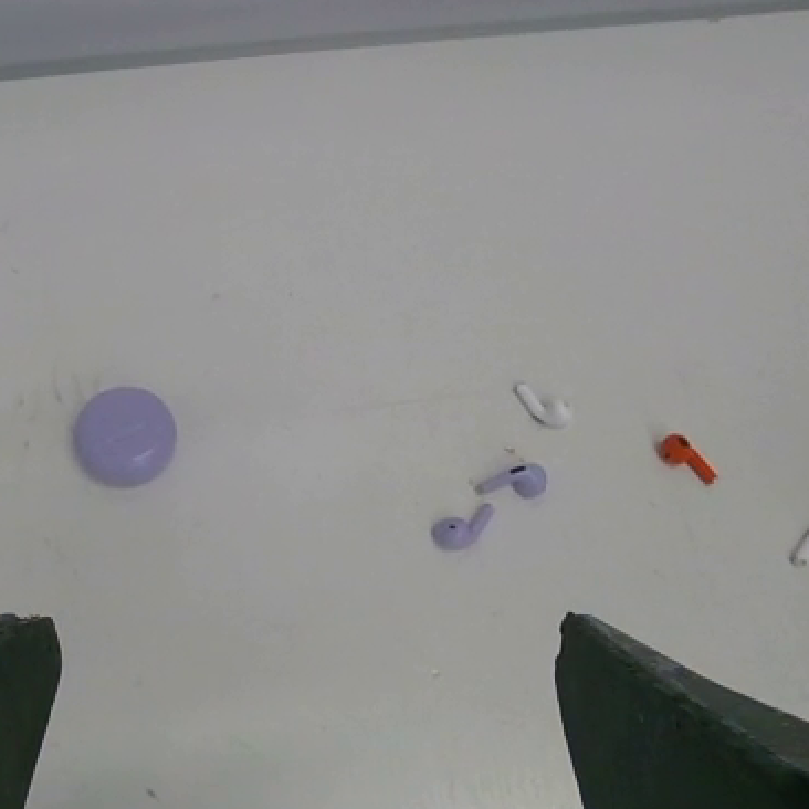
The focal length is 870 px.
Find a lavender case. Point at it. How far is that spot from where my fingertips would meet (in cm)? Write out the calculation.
Where the fingertips would meet: pixel (299, 633), depth ≈ 14.9 cm
Lavender case: pixel (124, 436), depth ≈ 41.1 cm
Ahead = object depth - fingertip depth = 41.1 - 14.9 = 26.2 cm
Right of the fingertips ≈ -8.3 cm
Down from the fingertips ≈ -6.1 cm
Straight-line distance = √(ahead² + right² + down²) = √(26.2² + (-8.3)² + (-6.1)²) = 28.2 cm
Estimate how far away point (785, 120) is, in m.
0.524
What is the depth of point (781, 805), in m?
0.077
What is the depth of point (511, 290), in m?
0.471
